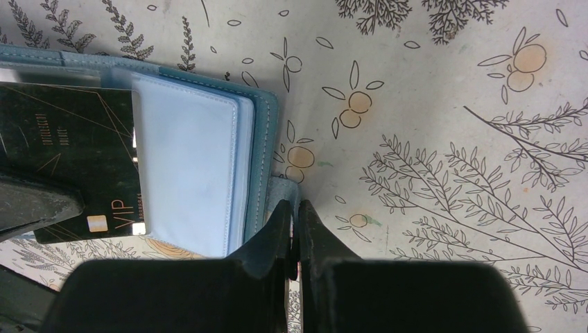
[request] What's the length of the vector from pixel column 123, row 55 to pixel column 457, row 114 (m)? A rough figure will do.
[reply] About 0.15 m
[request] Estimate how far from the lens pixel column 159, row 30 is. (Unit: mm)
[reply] About 130 mm
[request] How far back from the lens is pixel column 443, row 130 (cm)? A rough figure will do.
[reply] About 12 cm
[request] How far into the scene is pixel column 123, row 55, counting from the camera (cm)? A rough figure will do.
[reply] About 14 cm
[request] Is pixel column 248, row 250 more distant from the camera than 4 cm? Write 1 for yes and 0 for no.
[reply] 1
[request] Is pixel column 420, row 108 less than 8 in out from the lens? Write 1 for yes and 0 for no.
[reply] 1
